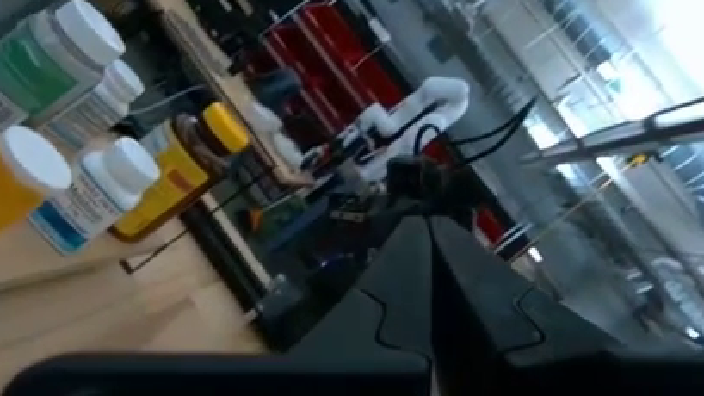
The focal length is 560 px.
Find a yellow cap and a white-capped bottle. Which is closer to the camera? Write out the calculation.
Yellow cap: at (222, 121), depth ≈ 48.4 cm
White-capped bottle: at (81, 212), depth ≈ 38.5 cm
Comparison: 38.5 < 48.4
Closer to the camera: white-capped bottle
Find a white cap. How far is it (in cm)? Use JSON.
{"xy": [92, 33], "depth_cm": 39.2}
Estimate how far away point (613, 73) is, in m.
4.162
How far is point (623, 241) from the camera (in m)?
4.843
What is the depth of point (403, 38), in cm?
484.3
